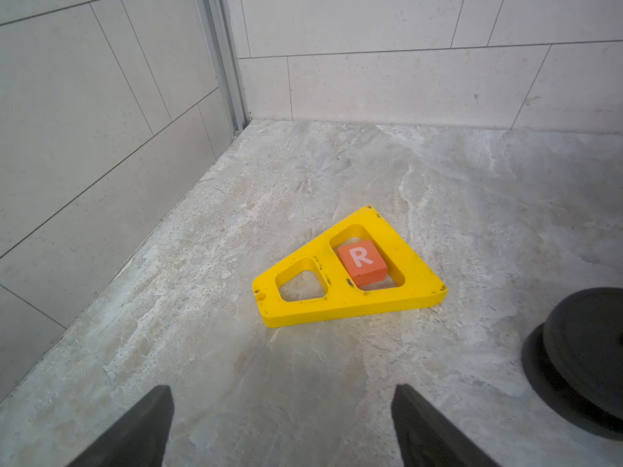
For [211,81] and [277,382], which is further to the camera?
[211,81]

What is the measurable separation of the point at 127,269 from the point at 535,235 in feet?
1.18

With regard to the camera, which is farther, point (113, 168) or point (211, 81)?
point (211, 81)

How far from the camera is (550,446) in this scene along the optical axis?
0.14 m

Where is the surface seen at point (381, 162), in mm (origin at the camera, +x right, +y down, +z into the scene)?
(79, -77, 314)

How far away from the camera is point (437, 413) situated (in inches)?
3.08

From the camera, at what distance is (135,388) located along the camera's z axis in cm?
16.2

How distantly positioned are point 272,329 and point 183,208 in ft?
0.62

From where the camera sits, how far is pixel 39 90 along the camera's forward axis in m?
0.19

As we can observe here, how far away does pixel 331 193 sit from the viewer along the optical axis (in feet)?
0.92

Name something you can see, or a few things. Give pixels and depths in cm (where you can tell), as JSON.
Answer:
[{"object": "yellow wedge-shaped holder", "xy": [350, 299], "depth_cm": 18.2}, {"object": "suitcase wheel", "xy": [604, 355]}]

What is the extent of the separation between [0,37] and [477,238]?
385 millimetres

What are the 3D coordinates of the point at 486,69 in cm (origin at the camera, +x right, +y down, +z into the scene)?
(21.0, -18.7, 34.7)

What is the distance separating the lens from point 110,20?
0.23 m

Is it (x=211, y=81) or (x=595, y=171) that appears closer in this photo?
(x=595, y=171)

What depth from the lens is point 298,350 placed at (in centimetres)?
17.3

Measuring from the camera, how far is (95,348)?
0.597 ft

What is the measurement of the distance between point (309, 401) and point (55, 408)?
0.558ft
